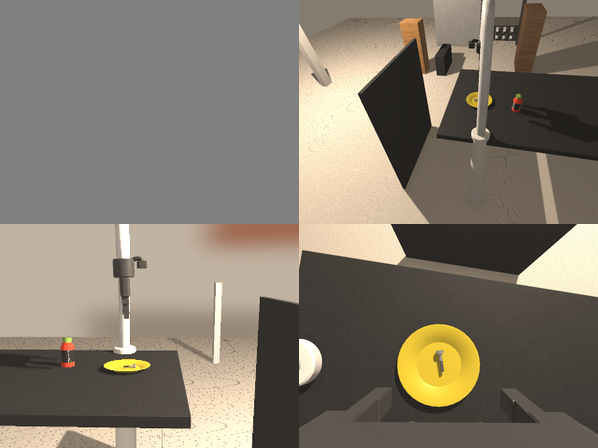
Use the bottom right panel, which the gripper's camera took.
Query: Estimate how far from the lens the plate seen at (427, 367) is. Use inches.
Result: That's 12.6 inches.
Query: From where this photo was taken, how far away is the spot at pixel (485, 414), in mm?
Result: 323 millimetres, roughly.
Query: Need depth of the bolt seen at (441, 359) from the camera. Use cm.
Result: It's roughly 30.9 centimetres from the lens.
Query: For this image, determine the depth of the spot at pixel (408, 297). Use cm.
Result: About 32.5 centimetres.
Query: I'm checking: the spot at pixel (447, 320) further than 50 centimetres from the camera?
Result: no
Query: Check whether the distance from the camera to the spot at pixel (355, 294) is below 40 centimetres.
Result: yes
